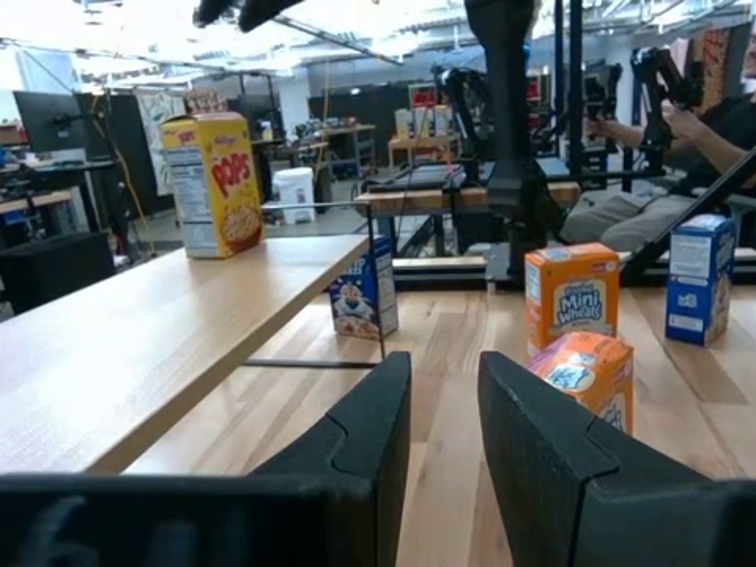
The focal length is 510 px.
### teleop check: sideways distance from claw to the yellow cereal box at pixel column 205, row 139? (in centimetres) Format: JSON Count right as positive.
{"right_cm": -18.0}

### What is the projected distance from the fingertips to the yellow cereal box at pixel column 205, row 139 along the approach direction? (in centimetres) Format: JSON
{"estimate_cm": 35.4}

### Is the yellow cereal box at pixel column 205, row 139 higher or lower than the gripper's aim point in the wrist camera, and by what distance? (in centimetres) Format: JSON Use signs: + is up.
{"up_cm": 2.7}

